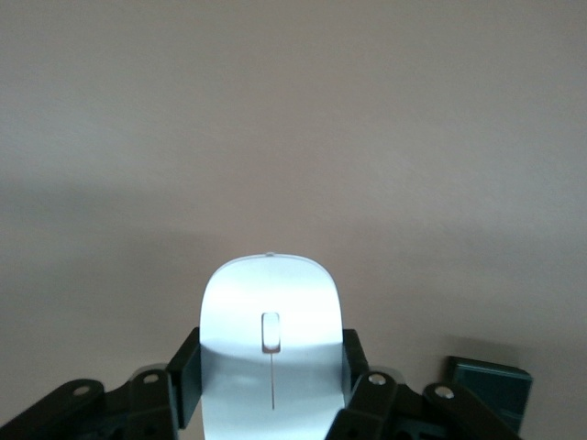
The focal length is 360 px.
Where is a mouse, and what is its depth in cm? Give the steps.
Pixel: (271, 318)
Endpoints: (201, 348), (341, 345)
Apparent size = sqrt((341 - 201)^2 + (348 - 345)^2) = 140 px
Real size: about 5.4 cm
Distance = focal length * real size / apparent size = 360 * 5.4 / 140 = 13.9 cm
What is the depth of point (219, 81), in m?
0.287
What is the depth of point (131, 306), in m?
0.299
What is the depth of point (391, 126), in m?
0.298
